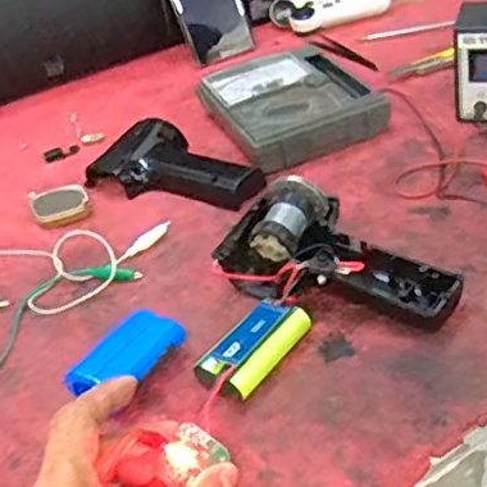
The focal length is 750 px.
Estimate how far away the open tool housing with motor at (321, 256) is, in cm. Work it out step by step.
Edge pixels: (246, 209), (437, 329)
Actual size: about 14.1 cm
Size in pixels = sqrt((437 - 246)^2 + (329 - 209)^2) = 226 px
Depth = focal length * actual size / size in pixels = 750 * 14.1 / 226 = 46.8 cm
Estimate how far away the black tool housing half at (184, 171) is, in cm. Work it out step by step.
Edge pixels: (89, 164), (265, 186)
Actual size: about 14.1 cm
Size in pixels = sqrt((265 - 89)^2 + (186 - 164)^2) = 177 px
Depth = focal length * actual size / size in pixels = 750 * 14.1 / 177 = 59.7 cm
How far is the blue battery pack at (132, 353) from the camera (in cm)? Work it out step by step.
Edge pixels: (77, 396), (163, 316)
Actual size: about 6.7 cm
Size in pixels = sqrt((163 - 77)^2 + (396 - 316)^2) = 117 px
Depth = focal length * actual size / size in pixels = 750 * 6.7 / 117 = 42.9 cm
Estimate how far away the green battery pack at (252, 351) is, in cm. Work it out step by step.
Edge pixels: (207, 388), (289, 306)
Actual size: about 6.6 cm
Size in pixels = sqrt((289 - 207)^2 + (388 - 306)^2) = 116 px
Depth = focal length * actual size / size in pixels = 750 * 6.6 / 116 = 42.7 cm
